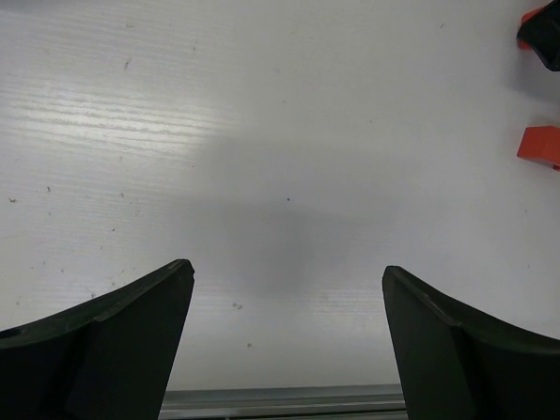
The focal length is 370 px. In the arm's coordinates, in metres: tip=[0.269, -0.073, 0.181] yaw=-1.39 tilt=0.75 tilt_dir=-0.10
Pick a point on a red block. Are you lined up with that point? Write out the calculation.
Red block: pixel (554, 146)
Where the gripper would land if it went straight down: (244, 215)
Error right in the picture ≈ 0.280 m
Error up in the picture ≈ 0.062 m
Picture right, in the arm's axes = (cos(yaw), sin(yaw)) = (cos(-1.39), sin(-1.39)) = (0.180, -0.984)
Picture up, in the arm's axes = (-sin(yaw), cos(yaw)) = (0.984, 0.180)
Move = error right × picture right + error up × picture up = 0.280 × (0.180, -0.984) + 0.062 × (0.984, 0.180) = (0.111, -0.264) m
Target = tip + move = (0.269, -0.073) + (0.111, -0.264) = (0.380, -0.337) m
Length of the move = √(0.111² + (-0.264)²) = 0.286 m
Lined up (within 0.02 m)? 0.286 ≥ 0.02, so no
